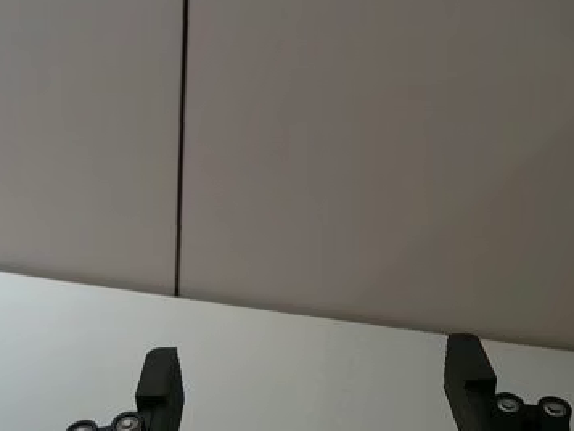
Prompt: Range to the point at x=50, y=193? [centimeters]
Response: 56.3

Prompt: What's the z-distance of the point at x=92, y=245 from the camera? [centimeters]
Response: 58.2

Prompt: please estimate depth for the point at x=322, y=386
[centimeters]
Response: 49.7

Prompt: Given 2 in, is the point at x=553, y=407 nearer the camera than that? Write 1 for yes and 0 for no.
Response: 0

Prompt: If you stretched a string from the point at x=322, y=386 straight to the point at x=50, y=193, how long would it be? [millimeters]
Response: 290

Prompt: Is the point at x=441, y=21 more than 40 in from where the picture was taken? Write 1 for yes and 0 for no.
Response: 0

